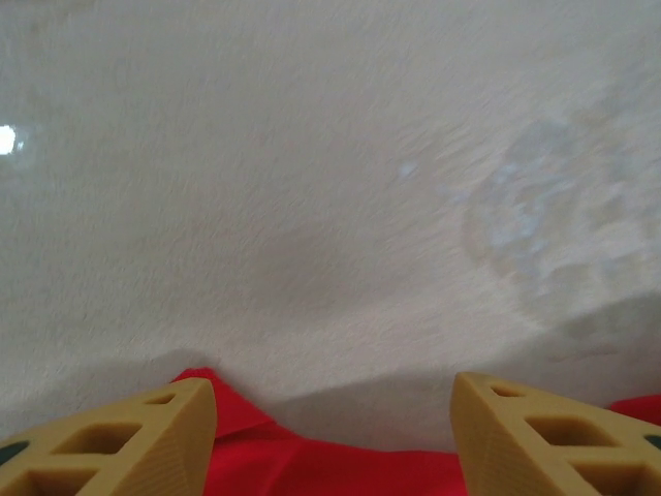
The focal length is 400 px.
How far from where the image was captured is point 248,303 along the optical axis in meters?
0.130

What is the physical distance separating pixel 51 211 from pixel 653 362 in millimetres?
208

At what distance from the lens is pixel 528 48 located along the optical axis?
0.458ft

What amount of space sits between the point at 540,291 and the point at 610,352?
3.3 cm

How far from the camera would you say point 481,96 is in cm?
13.8

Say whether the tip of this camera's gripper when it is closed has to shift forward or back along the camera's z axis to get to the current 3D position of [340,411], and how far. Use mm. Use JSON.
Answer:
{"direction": "forward", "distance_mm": 37}

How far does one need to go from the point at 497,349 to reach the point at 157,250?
0.383 ft

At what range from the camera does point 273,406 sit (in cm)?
12.9

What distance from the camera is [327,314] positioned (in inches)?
5.18

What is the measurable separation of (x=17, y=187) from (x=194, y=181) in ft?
0.185

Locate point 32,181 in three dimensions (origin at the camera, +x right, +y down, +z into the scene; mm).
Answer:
(-94, -21, 128)

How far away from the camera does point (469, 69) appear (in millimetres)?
138

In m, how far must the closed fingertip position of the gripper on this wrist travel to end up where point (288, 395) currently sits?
0.041

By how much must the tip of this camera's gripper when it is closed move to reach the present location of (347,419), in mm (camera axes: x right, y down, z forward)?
(6, 22, 37)

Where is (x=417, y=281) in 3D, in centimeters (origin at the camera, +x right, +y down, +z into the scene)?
(3.0, 1.2, 13.4)

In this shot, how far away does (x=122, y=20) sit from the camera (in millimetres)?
132

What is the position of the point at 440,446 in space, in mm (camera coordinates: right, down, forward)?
(38, 66, 132)

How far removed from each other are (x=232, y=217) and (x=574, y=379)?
0.127 m

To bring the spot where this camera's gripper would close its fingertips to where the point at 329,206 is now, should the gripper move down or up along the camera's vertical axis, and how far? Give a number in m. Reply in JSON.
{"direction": "up", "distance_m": 0.047}

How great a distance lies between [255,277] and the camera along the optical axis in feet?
0.428

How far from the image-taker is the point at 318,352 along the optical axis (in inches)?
5.15
